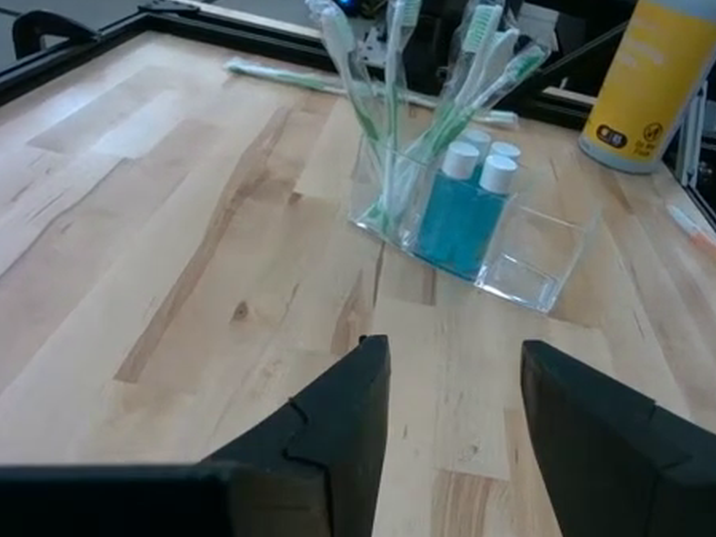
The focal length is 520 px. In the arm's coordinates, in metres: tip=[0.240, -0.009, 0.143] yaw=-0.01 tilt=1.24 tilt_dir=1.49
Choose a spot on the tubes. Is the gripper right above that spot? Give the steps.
Tubes: pixel (461, 217)
Going straight down, the gripper lands: below the image
Error right in the image ~ 0.044 m
Error up in the image ~ 0.210 m
Image right, in the arm's axes = (cos(yaw), sin(yaw)) = (cos(-0.01), sin(-0.01)) = (1.000, -0.010)
Image up, in the arm's axes = (-sin(yaw), cos(yaw)) = (0.010, 1.000)
Move = error right * image right + error up * image up = 0.044 * (1.000, -0.010) + 0.210 * (0.010, 1.000) = (0.046, 0.210) m
Target = tip + move = (0.240, -0.009) + (0.046, 0.210) = (0.286, 0.201) m
Length of the move = sqrt(0.046**2 + 0.210**2) = 0.215 m
Lined up (within 0.02 m)? 0.215 >= 0.02, so no
